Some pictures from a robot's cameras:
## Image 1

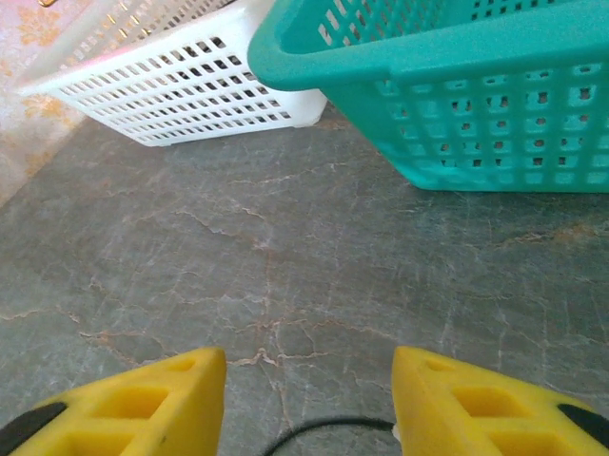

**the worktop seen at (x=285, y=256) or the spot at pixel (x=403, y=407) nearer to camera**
The spot at pixel (x=403, y=407).

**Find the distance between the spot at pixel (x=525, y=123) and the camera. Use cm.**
12.0 cm.

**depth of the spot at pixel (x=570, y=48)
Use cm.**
7.4 cm.

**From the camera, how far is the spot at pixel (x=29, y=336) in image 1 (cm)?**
27.7 cm.

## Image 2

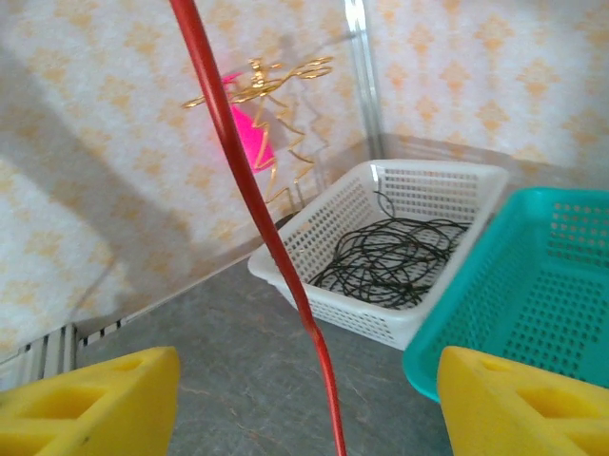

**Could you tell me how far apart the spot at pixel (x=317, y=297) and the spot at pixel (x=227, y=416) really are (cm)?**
18.1 cm.

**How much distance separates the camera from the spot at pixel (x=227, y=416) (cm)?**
43.9 cm.

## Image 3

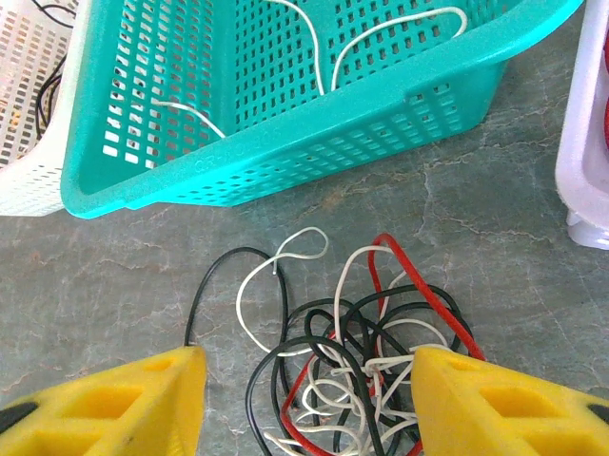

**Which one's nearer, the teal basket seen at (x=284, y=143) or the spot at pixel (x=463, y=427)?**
The spot at pixel (x=463, y=427).

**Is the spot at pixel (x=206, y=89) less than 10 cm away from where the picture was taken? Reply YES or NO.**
NO.

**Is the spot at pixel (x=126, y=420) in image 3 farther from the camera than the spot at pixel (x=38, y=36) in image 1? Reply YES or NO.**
NO.

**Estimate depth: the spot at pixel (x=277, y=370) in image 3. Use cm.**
22.4 cm.

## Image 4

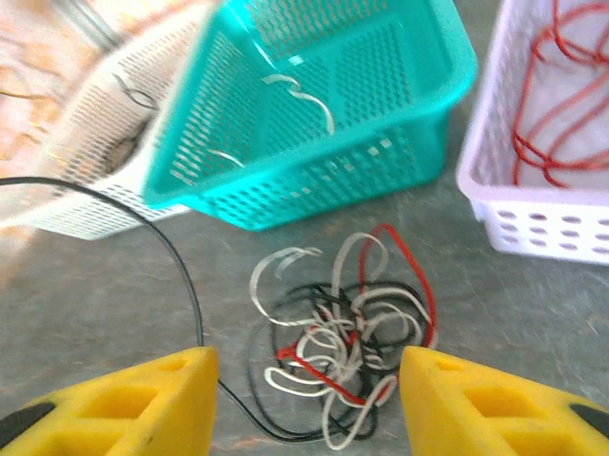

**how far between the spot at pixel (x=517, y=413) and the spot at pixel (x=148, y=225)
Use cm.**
42.5 cm.

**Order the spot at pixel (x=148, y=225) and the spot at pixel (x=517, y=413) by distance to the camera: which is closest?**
The spot at pixel (x=517, y=413).

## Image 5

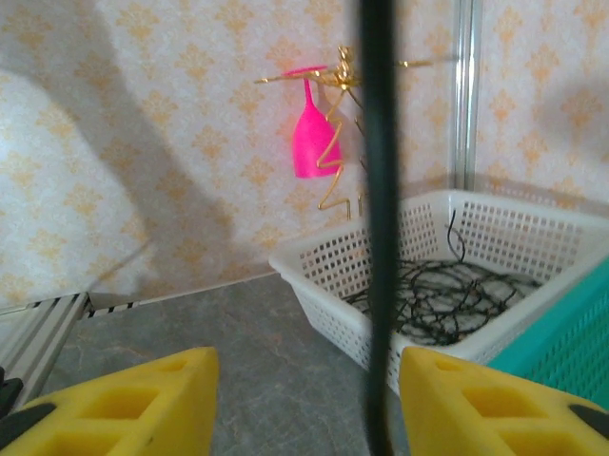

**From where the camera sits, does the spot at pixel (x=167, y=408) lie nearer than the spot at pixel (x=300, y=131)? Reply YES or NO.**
YES.

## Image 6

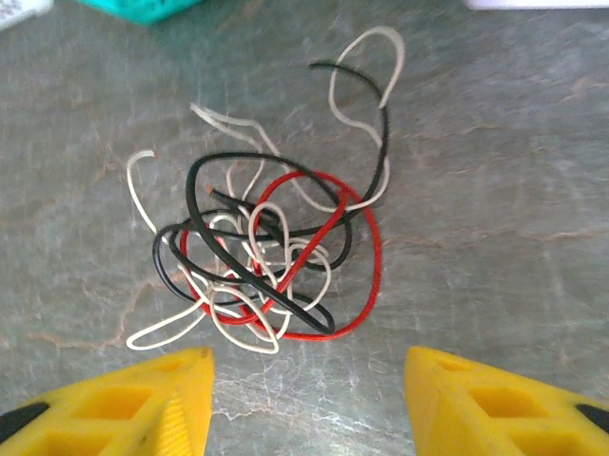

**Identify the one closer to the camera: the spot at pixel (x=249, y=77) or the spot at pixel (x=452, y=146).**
The spot at pixel (x=452, y=146).

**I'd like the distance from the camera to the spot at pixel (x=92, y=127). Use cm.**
27.8 cm.

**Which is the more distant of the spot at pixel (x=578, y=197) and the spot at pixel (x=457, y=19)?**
The spot at pixel (x=457, y=19).

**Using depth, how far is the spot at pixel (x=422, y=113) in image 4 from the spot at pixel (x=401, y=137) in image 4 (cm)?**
3.1 cm.

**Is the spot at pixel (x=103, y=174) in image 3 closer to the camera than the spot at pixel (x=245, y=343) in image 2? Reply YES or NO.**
YES.

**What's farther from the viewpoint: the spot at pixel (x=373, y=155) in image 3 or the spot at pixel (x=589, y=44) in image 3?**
The spot at pixel (x=373, y=155) in image 3.

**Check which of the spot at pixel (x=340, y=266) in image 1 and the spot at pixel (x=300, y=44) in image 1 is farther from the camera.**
The spot at pixel (x=340, y=266) in image 1.

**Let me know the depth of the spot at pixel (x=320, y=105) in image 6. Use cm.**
21.3 cm.

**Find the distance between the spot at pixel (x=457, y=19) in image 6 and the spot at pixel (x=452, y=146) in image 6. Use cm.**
6.9 cm.

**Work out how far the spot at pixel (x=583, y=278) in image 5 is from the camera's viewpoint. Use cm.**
32.4 cm.

